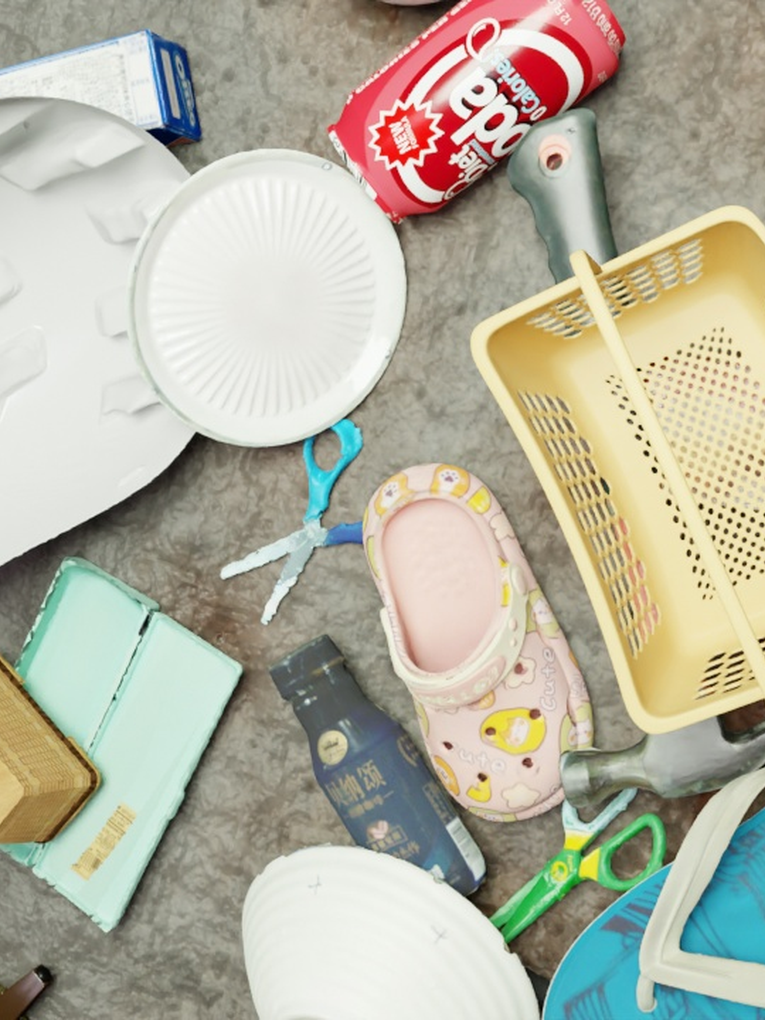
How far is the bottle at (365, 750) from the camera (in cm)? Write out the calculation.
Opposite edges: (308, 642), (469, 896)
Actual size parallel to the image plane: about 16.4 cm
Size in the image = sqrt((469 - 308)^2 + (896 - 642)^2) = 301 px
Focal length: about 1300 px
Depth = focal length * actual size / size in the image = 1300 * 16.4 / 301 = 70.8 cm
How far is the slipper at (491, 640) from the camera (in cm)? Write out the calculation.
Opposite edges: (412, 467), (540, 814)
Actual size parallel to the image plane: about 19.2 cm
Size in the image = sqrt((540 - 412)^2 + (814 - 467)^2) = 370 px
Depth = focal length * actual size / size in the image = 1300 * 19.2 / 370 = 67.5 cm
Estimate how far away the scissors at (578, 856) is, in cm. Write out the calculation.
Opposite edges: (489, 918), (666, 840)
Actual size parallel to the image plane: about 10.4 cm
Size in the image = sqrt((666 - 489)^2 + (918 - 840)^2) = 193 px
Depth = focal length * actual size / size in the image = 1300 * 10.4 / 193 = 70.1 cm
